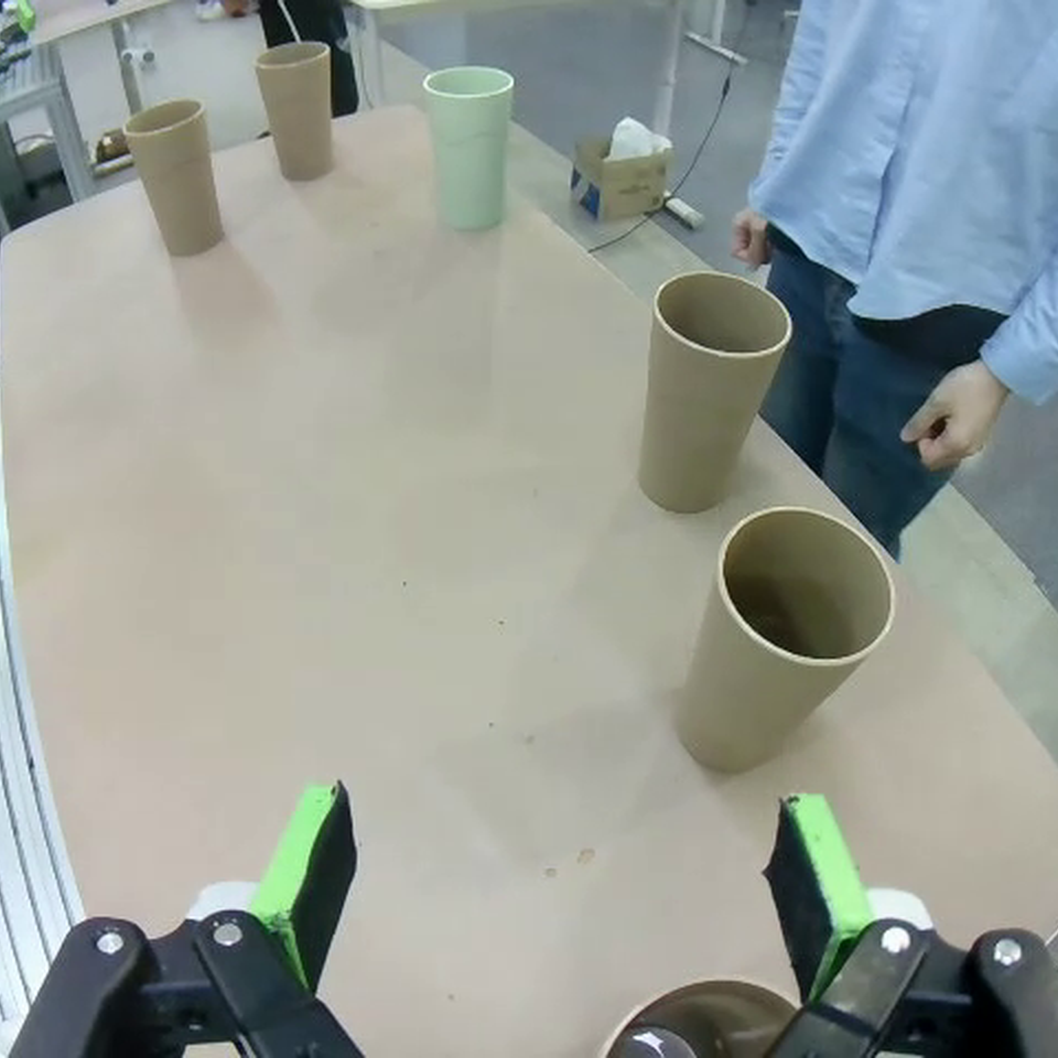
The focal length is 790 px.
Query: To drag the tan cup at (x=710, y=406) away from the brown cup at (x=166, y=137), should I pull it leftward in the picture?
Result: no
Query: Suppose something hits the brown cup at (x=166, y=137) on the side opposite the tan cup at (x=710, y=406). Does the brown cup at (x=166, y=137) move left or right in the image?
Result: right
